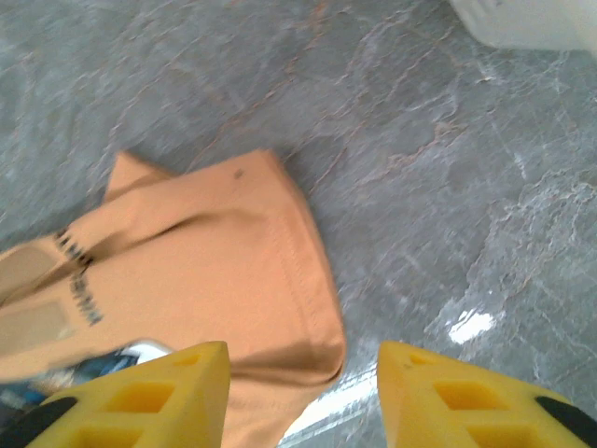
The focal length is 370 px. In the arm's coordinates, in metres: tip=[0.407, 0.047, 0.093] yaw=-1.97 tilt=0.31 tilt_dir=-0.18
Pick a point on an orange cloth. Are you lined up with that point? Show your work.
Orange cloth: pixel (210, 254)
Going straight down, the gripper lands at: (314, 278)
Error right in the image ~ -0.045 m
Error up in the image ~ 0.011 m
Image right, in the arm's axes = (cos(yaw), sin(yaw)) = (cos(-1.97), sin(-1.97)) = (-0.389, -0.921)
Image up, in the arm's axes = (-sin(yaw), cos(yaw)) = (0.921, -0.389)
Move = error right * image right + error up * image up = -0.045 * (-0.389, -0.921) + 0.011 * (0.921, -0.389) = (0.028, 0.037) m
New position = tip + move = (0.407, 0.047) + (0.028, 0.037) = (0.435, 0.084) m
Length of the move = sqrt(0.028**2 + 0.037**2) = 0.046 m
Lined up (within 0.02 m)? 0.046 >= 0.02, so no
